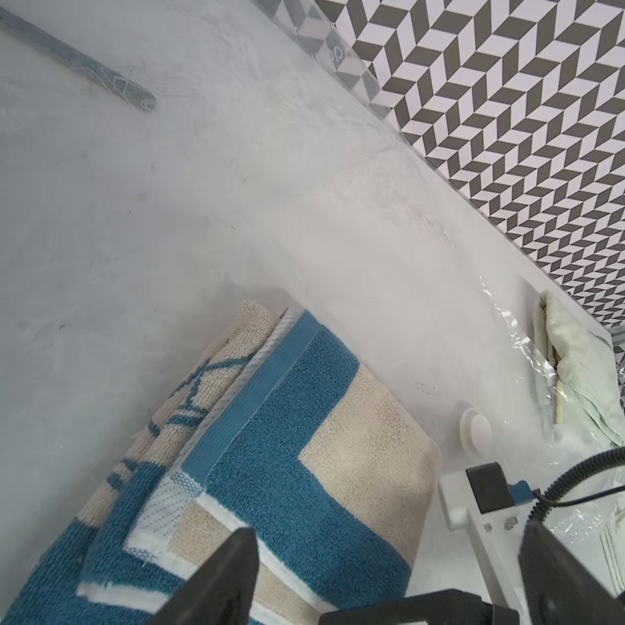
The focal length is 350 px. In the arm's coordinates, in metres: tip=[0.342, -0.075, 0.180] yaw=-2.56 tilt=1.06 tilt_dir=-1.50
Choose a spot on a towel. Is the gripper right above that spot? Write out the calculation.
Towel: pixel (49, 602)
Going straight down, the gripper lands at: (204, 500)
Offset right in the image ≈ -0.052 m
Offset up in the image ≈ -0.036 m
Image right, in the arm's axes = (cos(yaw), sin(yaw)) = (cos(-2.56), sin(-2.56)) = (-0.836, -0.549)
Image up, in the arm's axes = (-sin(yaw), cos(yaw)) = (0.549, -0.836)
Move = offset right × image right + offset up × image up = -0.052 × (-0.836, -0.549) + (-0.036) × (0.549, -0.836) = (0.024, 0.059) m
Target = tip + move = (0.342, -0.075) + (0.024, 0.059) = (0.366, -0.016) m
Length of the move = √(0.024² + 0.059²) = 0.064 m
Lined up (within 0.02 m)? 0.064 ≥ 0.02, so no
